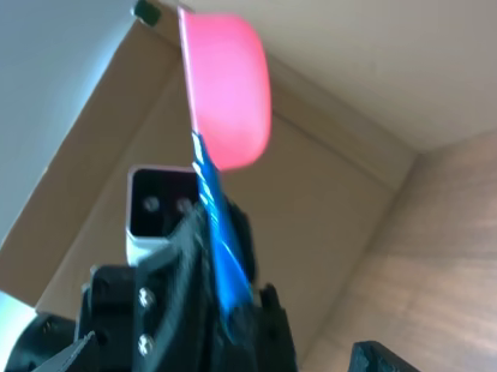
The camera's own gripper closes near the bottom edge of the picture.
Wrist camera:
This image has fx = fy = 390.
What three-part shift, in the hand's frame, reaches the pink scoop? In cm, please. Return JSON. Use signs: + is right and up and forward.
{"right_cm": -0.2, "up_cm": 6.4, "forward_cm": 8.9}
